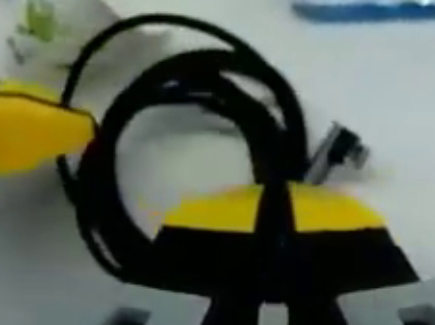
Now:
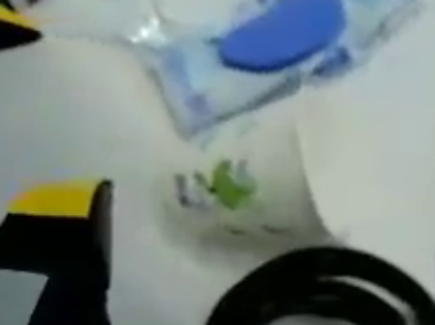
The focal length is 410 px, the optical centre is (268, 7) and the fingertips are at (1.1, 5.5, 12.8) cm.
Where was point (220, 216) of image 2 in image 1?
[44, 54]
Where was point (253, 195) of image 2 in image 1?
[54, 16]
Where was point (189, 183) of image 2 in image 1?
[16, 39]
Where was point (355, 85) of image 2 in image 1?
out of view
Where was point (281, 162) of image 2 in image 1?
out of view
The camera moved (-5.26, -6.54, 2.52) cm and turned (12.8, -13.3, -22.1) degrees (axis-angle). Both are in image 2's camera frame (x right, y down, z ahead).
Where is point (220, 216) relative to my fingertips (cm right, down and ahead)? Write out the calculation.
Same point in image 1: (44, 54)
Lens distortion: too large to triangulate
Depth by eye ≈ 16.7 cm
Right of the camera ≈ -2.2 cm
Down from the camera ≈ 9.5 cm
From the fingertips = (right, down, depth) − fingertips = (-2.2, 9.5, 16.7) − (1.1, 5.5, 12.8) = (-3.3, 4.0, 3.9) cm
Would closing now pinch that exact spot? no
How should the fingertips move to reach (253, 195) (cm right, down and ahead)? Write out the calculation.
Same point in image 1: (54, 16)
Lens distortion: too large to triangulate
Depth by eye ≈ 16.0 cm
Right of the camera ≈ -0.7 cm
Down from the camera ≈ 7.9 cm
From the fingertips = (right, down, depth) − fingertips = (-0.7, 7.9, 16.0) − (1.1, 5.5, 12.8) = (-1.8, 2.4, 3.2) cm
Would closing now pinch that exact spot? no
